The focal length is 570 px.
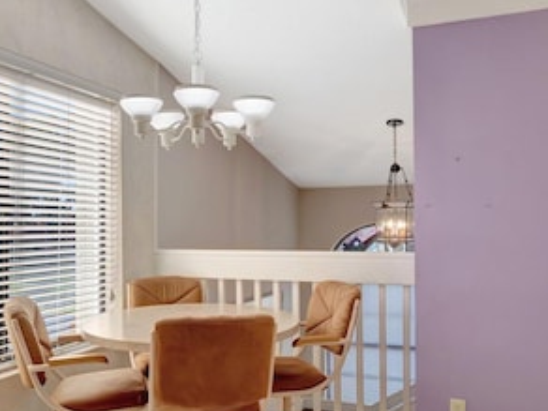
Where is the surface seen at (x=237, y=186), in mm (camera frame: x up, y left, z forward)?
(171, 357, 5450)

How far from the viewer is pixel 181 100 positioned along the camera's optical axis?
230 cm

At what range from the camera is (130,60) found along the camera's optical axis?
12.1ft

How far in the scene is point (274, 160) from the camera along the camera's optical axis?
6136 mm

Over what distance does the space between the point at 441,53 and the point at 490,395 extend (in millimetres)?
1709

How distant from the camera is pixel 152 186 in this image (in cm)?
385

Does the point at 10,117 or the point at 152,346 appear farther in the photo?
the point at 10,117

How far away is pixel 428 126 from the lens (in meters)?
2.93

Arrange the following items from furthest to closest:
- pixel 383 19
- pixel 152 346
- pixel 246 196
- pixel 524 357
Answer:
pixel 246 196 → pixel 383 19 → pixel 524 357 → pixel 152 346

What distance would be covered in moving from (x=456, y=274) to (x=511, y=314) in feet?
1.01

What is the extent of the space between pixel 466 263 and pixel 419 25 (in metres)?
1.23

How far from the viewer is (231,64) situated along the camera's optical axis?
3943 millimetres

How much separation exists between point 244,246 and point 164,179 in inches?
69.5

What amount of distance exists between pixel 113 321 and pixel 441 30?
215 centimetres

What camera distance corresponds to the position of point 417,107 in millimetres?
2954

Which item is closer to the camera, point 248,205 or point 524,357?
point 524,357

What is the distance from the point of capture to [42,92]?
3.00 metres

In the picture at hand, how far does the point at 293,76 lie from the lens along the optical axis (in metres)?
4.04

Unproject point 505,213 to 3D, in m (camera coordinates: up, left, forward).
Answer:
(-0.04, -1.11, 2.77)

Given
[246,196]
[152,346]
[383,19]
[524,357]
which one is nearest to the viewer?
[152,346]

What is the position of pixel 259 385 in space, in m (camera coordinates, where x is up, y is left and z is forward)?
(-0.70, 0.06, 2.15)

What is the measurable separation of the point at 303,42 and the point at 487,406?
2309 mm
